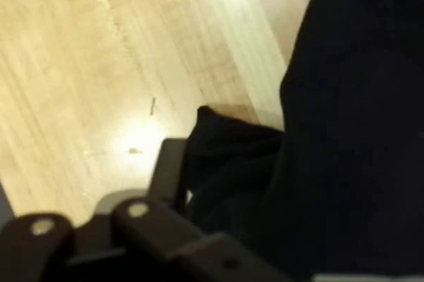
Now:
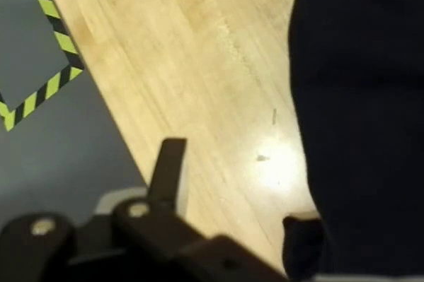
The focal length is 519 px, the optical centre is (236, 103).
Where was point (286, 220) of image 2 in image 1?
hidden
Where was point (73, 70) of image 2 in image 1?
out of view
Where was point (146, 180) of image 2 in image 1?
out of view
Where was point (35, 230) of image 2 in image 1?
on the gripper
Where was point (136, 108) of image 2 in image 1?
out of view
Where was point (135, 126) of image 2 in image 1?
out of view
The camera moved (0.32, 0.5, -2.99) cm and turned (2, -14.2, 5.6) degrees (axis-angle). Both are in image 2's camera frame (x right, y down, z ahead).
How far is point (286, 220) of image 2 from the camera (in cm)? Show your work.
In image 1: hidden, so can't triangulate
Depth ≈ 33.7 cm
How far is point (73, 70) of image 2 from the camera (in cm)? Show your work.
In image 1: out of view, so can't triangulate
Depth ≈ 162.9 cm
